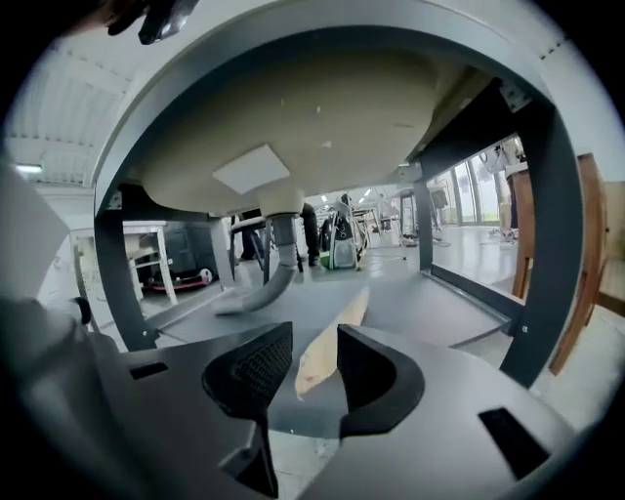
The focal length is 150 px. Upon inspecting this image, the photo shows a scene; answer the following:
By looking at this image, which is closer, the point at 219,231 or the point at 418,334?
the point at 418,334

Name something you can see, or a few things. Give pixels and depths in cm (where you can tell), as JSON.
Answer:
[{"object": "sink basin", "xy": [322, 118]}, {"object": "drain pipe", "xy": [286, 256], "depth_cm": 24.5}, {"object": "grey shelf", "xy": [430, 304], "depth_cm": 21.3}, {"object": "wooden stick", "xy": [320, 359]}]

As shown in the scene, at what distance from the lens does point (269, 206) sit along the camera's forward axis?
0.224 metres

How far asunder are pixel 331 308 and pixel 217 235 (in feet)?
1.427

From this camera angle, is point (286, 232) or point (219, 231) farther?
point (219, 231)

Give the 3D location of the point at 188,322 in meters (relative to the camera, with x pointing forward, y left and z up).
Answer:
(0.251, 0.274, -0.158)

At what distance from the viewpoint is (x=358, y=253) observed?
0.967m

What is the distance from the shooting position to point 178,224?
0.882 meters

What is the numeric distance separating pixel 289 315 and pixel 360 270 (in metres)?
0.764

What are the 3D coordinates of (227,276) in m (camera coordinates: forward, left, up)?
(0.468, 0.298, -0.088)

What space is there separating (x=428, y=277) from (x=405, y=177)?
10.77 inches

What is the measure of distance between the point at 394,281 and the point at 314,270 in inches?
30.07

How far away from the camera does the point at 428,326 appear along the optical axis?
0.537 feet

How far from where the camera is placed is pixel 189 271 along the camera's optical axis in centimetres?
93.4

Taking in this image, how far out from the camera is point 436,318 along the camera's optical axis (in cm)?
17.3

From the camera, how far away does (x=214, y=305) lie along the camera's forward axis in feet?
0.931

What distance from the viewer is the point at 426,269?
0.352 meters

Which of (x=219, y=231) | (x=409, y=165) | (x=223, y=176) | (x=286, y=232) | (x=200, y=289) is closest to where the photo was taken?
(x=223, y=176)
